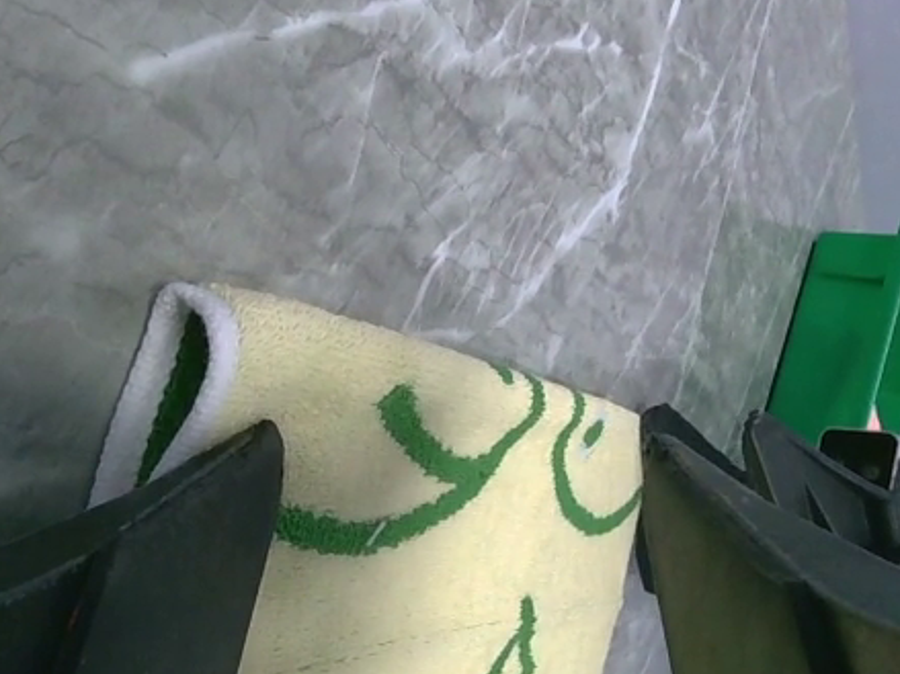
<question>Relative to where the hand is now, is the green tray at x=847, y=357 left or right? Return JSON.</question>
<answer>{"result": "right"}</answer>
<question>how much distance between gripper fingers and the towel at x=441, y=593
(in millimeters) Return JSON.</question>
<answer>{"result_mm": 74}</answer>
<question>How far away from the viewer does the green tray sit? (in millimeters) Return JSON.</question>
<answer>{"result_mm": 504}</answer>
